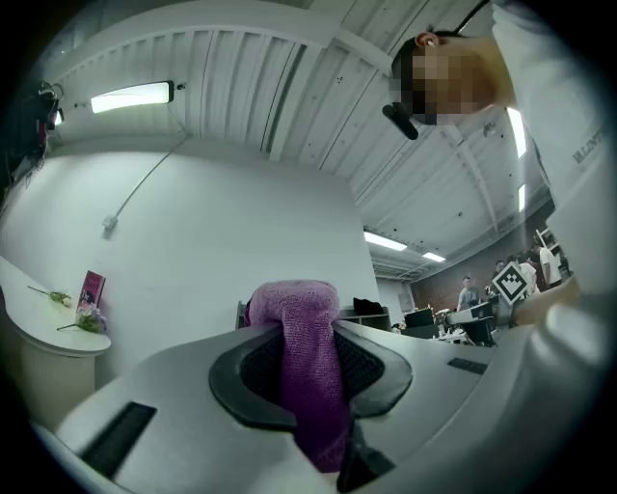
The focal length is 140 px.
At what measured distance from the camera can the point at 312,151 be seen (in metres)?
1.444

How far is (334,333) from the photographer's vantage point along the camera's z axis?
0.324 ft

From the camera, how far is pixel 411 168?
4.746 ft

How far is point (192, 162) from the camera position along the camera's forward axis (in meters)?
0.955

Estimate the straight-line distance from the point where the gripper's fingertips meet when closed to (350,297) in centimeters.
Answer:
91.0

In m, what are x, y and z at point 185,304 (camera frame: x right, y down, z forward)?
(-0.594, 0.272, 0.552)

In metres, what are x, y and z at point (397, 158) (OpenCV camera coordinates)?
(1.041, -1.050, 1.395)

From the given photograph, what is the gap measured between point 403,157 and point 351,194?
0.786 metres

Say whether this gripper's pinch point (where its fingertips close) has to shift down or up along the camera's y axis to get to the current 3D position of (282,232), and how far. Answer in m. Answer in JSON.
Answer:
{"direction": "up", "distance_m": 0.163}

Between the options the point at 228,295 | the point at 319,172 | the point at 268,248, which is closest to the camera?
the point at 228,295

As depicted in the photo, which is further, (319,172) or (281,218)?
(319,172)

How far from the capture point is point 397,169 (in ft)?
4.905

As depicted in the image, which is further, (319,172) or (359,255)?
(319,172)

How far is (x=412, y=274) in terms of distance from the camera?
14.136ft

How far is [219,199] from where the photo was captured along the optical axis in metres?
0.899

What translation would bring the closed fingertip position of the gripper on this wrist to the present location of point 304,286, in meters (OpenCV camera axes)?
(-0.012, -0.023, 0.004)

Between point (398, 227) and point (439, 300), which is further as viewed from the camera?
point (439, 300)

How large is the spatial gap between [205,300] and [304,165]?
1590 mm

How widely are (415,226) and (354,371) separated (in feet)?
9.924

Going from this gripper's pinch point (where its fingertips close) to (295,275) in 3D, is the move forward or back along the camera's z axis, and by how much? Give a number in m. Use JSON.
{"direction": "forward", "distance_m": 0.748}

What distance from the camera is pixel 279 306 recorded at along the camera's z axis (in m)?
0.103

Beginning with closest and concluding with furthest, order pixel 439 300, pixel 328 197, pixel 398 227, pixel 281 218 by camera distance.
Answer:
pixel 281 218 → pixel 328 197 → pixel 398 227 → pixel 439 300

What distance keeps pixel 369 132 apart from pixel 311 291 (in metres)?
1.771

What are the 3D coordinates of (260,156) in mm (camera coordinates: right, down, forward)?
(-497, -944, 1320)

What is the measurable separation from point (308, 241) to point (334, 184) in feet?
2.982

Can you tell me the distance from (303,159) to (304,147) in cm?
14.7

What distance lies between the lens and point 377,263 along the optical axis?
3.586 meters
